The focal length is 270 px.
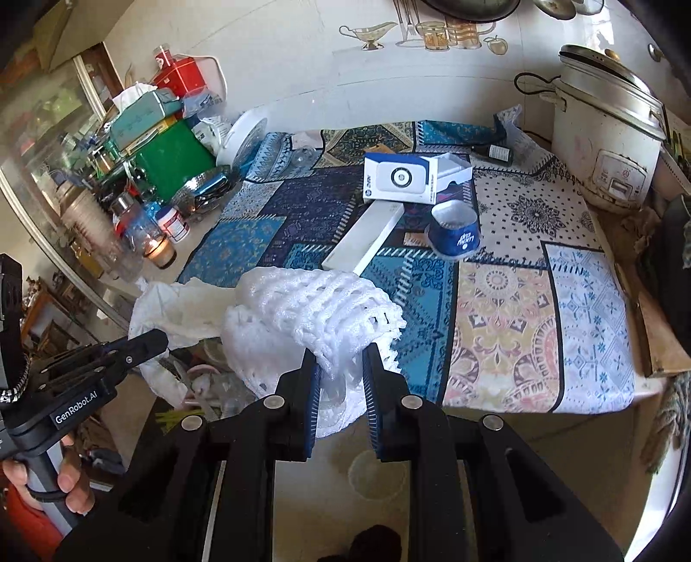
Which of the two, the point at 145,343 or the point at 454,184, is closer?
the point at 145,343

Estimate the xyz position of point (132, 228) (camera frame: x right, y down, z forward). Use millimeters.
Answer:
(-495, -138, 493)

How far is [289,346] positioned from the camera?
11.3cm

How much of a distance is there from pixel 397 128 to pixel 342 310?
589mm

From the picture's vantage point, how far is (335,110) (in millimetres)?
565

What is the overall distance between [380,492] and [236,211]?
889 millimetres

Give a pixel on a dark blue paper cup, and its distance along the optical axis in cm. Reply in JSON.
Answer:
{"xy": [456, 234], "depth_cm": 28.9}

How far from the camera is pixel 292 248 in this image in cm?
41.6

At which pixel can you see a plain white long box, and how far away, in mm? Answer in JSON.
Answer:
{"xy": [367, 238], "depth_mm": 360}

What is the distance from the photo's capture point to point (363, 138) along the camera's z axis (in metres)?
0.581

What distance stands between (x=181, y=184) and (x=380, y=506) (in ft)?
3.792

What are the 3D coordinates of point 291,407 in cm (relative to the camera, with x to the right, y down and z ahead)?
(-1.4, 3.7, 7.4)

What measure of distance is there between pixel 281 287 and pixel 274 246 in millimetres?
333

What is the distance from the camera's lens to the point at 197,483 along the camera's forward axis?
0.045 m

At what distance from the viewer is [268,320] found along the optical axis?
4.43 inches

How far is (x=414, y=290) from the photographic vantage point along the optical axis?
30.8 cm

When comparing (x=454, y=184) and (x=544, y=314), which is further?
(x=454, y=184)

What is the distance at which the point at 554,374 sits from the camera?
19.6 cm

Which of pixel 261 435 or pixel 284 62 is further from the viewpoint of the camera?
pixel 284 62

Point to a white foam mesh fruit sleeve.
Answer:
[311,320]
